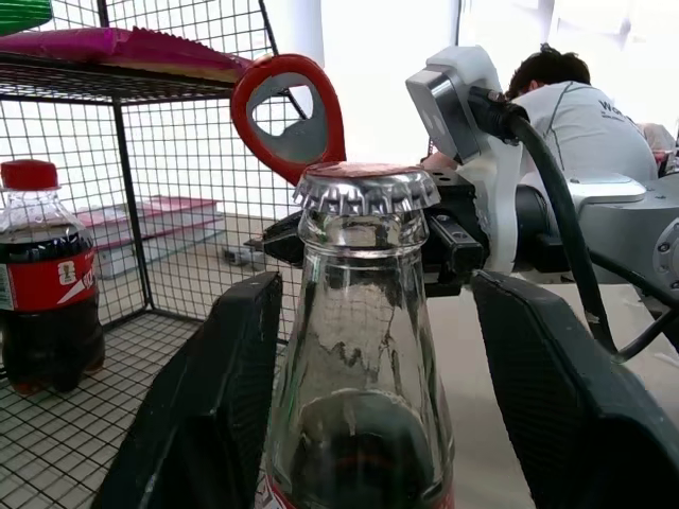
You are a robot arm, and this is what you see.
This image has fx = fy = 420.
As seen in the photo, which lies farther from the camera: the metal cap or the squat dark cola bottle at pixel (53, 334)?
1. the squat dark cola bottle
2. the metal cap
1. the squat dark cola bottle
Okay, and how long is the metal cap?
1. 2.2 centimetres
2. 3.4 centimetres
2. 3.4 centimetres
camera to the red bottle opener distance pls
1. 18.4 centimetres
2. 12.8 centimetres
3. 6.2 centimetres
4. 8.9 centimetres
1. 18.4 centimetres
